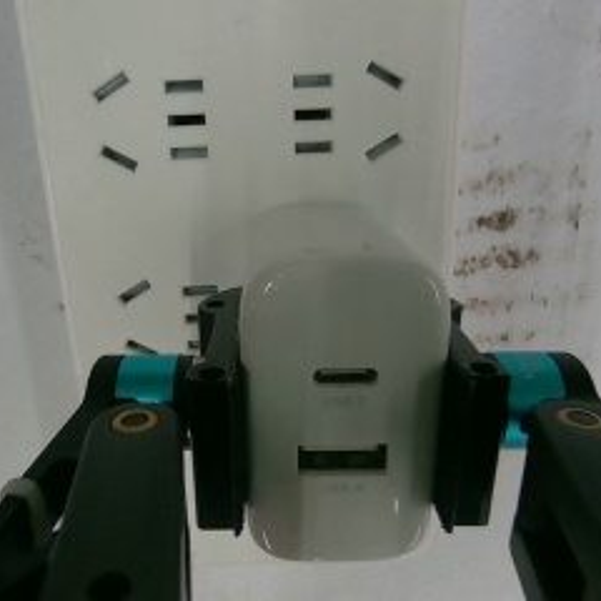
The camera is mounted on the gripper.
> Not the length, the width: how wide is the white charger, in centimetres? A rough figure will do. Digits only.
3
> What is the maximum extent of the white charger, in centimetres? A rough figure will do. Digits only.
7
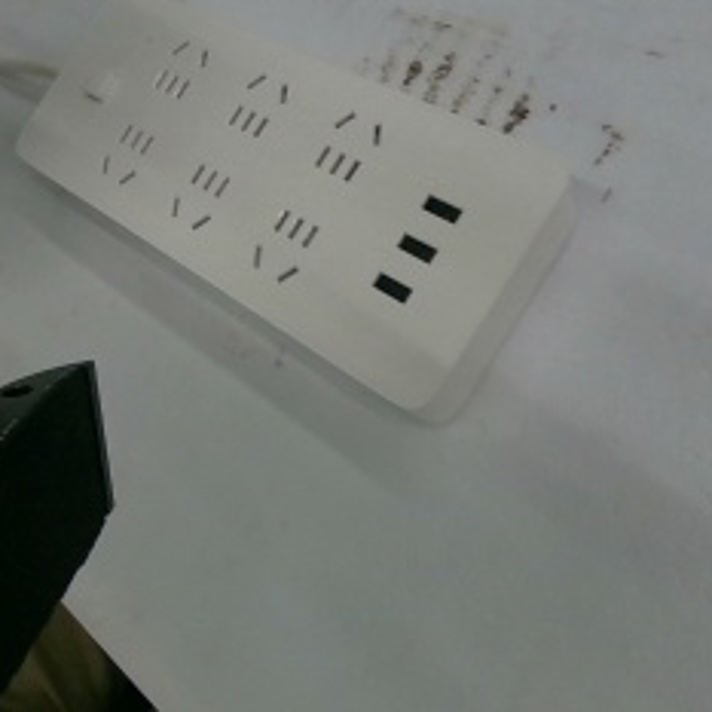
> Not the length, the width: how wide is the white power strip, in centimetres? A rough figure will do. Digits only.
8
